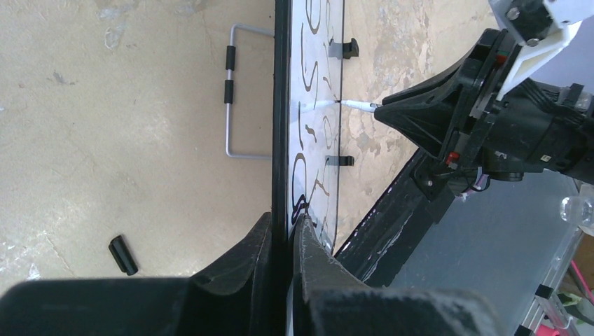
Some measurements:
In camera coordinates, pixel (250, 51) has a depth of 357 millimetres.
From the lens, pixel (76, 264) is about 288 millimetres away.
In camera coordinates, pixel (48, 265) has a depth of 279 millimetres.
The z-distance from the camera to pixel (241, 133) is 357 millimetres.
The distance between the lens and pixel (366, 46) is 438 millimetres.
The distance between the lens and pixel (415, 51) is 485 millimetres.
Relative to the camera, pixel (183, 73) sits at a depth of 324 millimetres.
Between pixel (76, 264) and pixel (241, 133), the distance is 211 millimetres.
